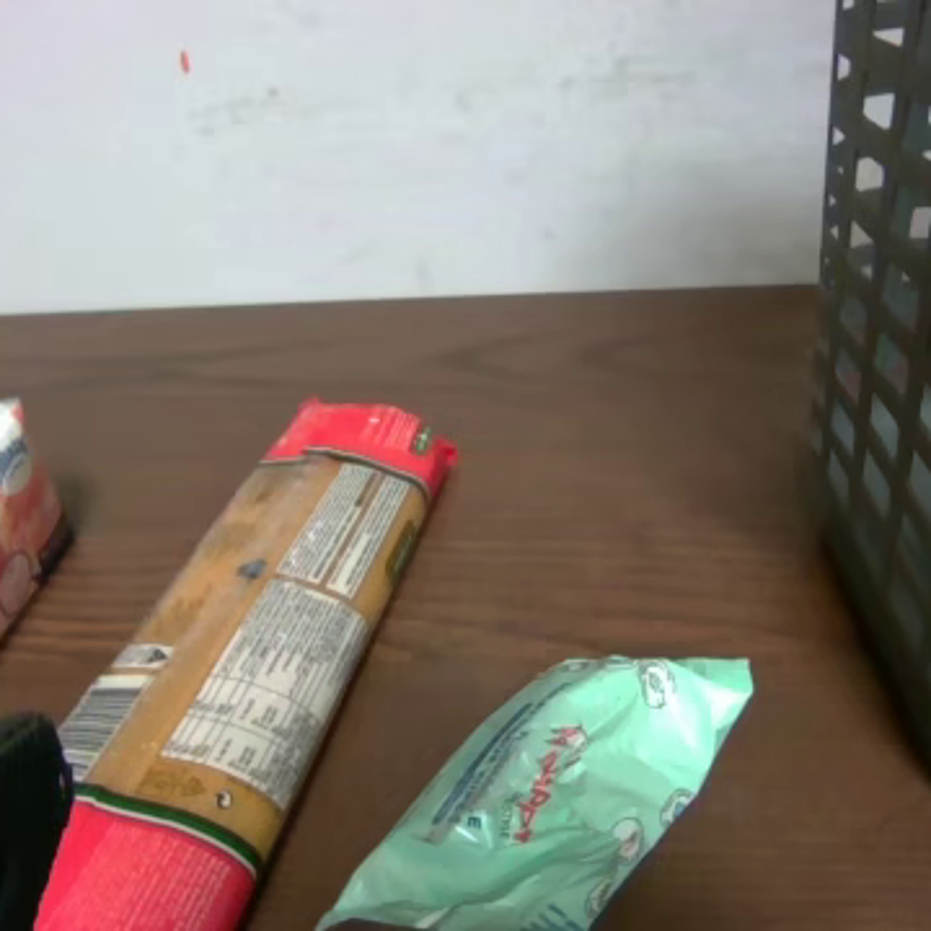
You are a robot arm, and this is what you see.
### How far does the arm still need to advance before the fingertips are even with the mint-green packet?
(A) 64 mm (B) 95 mm (C) 29 mm (D) 43 mm
B

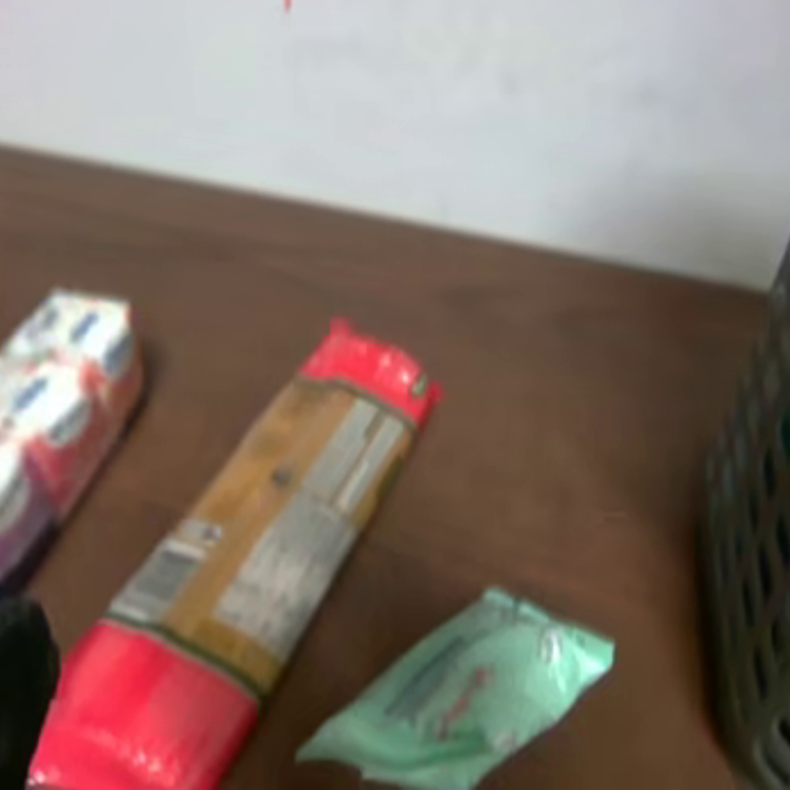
### How far does the arm still need to advance before the fingertips are even with the mint-green packet?
(A) 73 mm (B) 153 mm
B

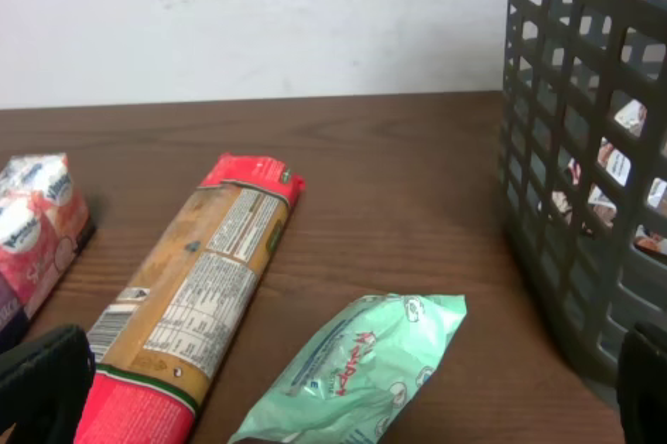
### How far does the arm still need to advance before the fingertips are even with the mint-green packet?
(A) 92 mm (B) 28 mm (C) 51 mm (D) 15 mm
A

